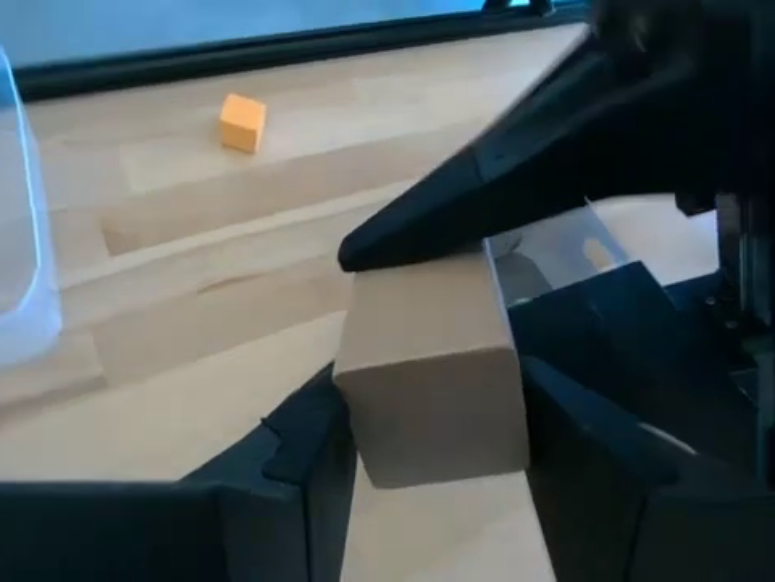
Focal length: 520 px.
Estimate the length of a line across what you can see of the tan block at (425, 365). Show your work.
Real span ≈ 4.9 cm
Edges: (404, 267), (450, 478)
Span in the image = √((450 - 404)² + (478 - 267)²) = 216 px
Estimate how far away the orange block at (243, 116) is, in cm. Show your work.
Real span ≈ 4.2 cm
Edges: (235, 148), (248, 97)
Span in the image = √((248 - 235)² + (148 - 97)²) = 53 px
Distance = focal length · real span / span in the image = 520 · 4.2 / 53 = 41.2 cm
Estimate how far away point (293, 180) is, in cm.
43.8
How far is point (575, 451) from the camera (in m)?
0.079
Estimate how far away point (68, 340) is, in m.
0.351
